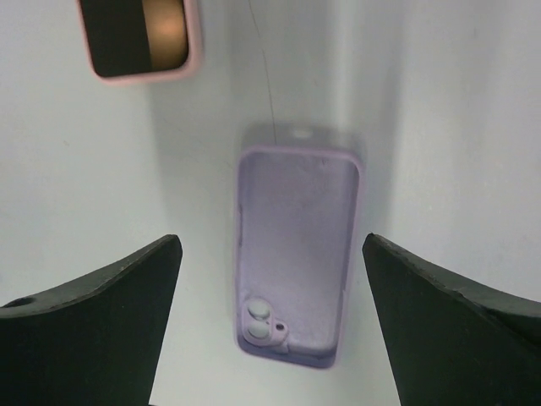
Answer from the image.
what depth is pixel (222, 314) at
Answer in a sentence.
Its depth is about 24.4 cm.

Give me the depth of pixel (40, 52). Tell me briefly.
About 21.9 cm.

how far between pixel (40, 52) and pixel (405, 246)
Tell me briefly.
Approximately 26.7 cm.

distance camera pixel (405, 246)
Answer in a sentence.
That's 19.5 cm.

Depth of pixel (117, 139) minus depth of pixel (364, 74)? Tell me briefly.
5.0 cm farther.

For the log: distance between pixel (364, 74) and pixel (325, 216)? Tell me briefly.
About 8.3 cm.

